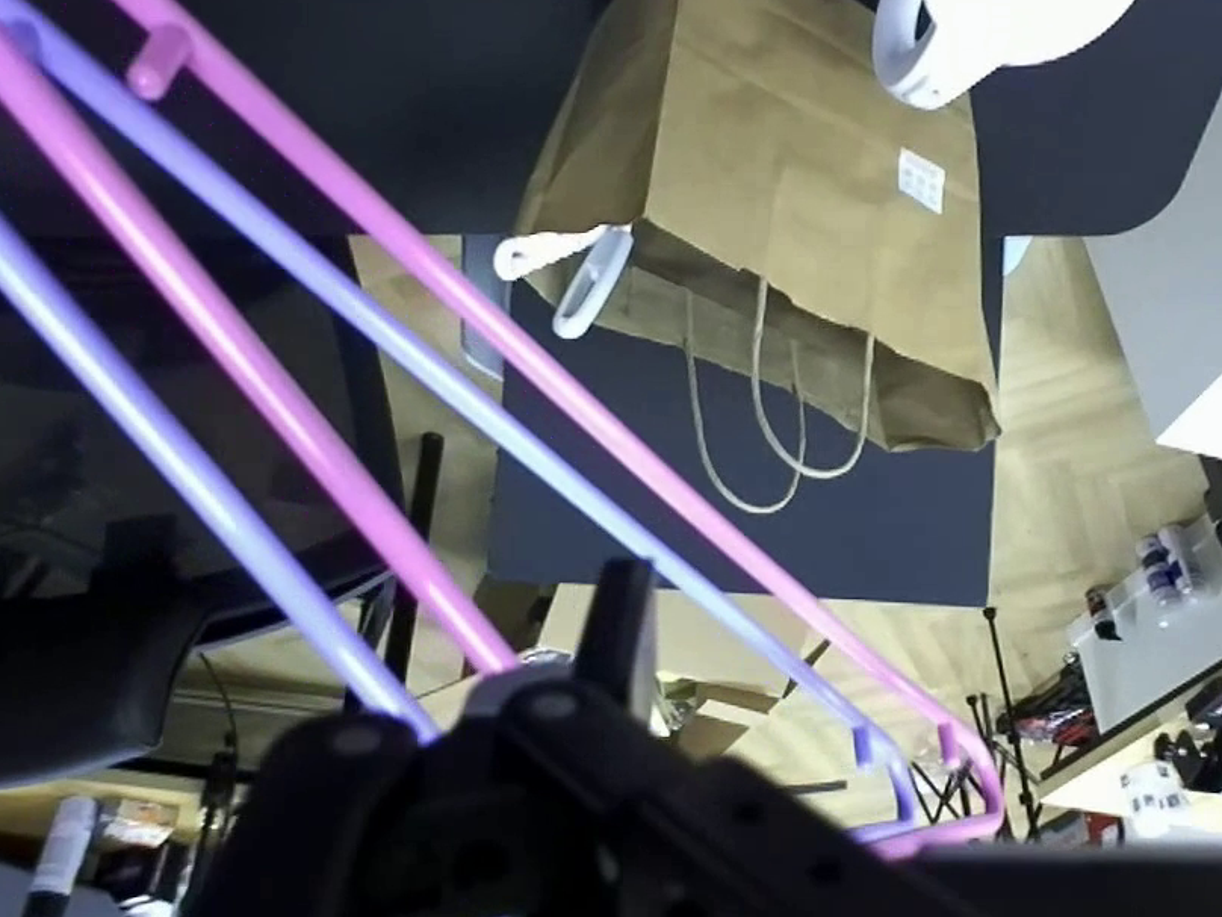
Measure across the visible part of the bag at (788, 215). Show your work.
Actual size ≈ 29.0 cm
Edge pixels: (574, 82), (987, 340)
Size in the image = √((987 - 574)² + (340 - 82)²) = 487 px
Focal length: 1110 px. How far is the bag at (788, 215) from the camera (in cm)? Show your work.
Distance = focal length · actual size / size in the image = 1110 · 29.0 / 487 = 66.1 cm
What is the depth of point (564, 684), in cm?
11.8
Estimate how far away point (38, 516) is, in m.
0.96
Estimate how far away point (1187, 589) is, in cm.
255.0
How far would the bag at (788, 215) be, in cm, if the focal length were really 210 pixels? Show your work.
Distance = focal length · actual size / size in the image = 210 · 29.0 / 487 = 12.5 cm
